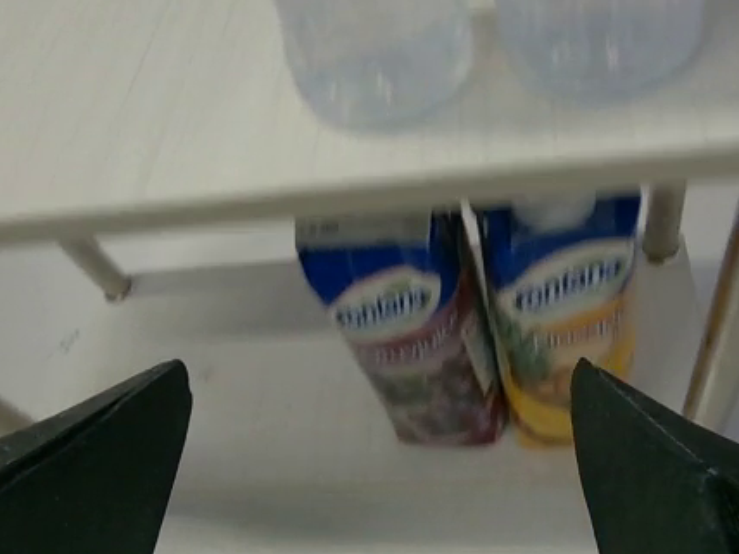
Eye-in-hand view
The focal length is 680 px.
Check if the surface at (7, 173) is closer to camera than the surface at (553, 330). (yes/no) yes
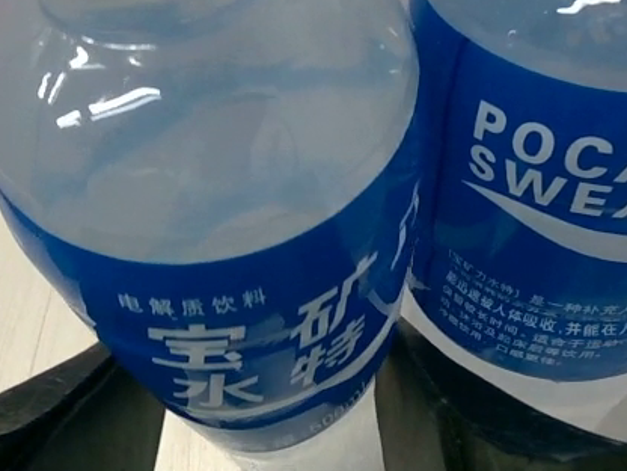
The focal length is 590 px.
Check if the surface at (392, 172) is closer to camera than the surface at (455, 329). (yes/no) yes
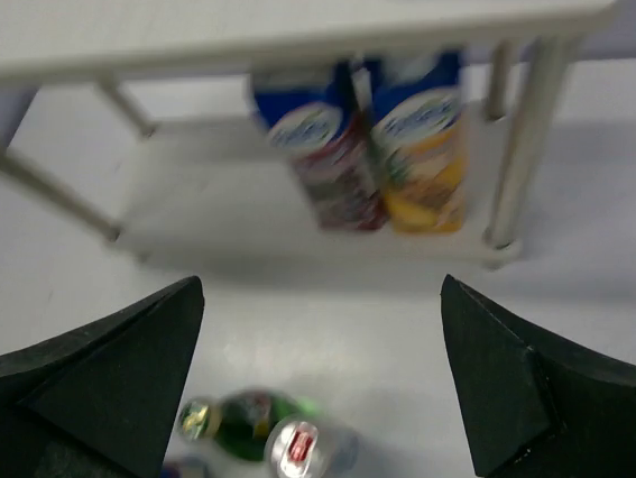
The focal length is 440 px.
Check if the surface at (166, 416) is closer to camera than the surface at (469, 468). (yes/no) yes
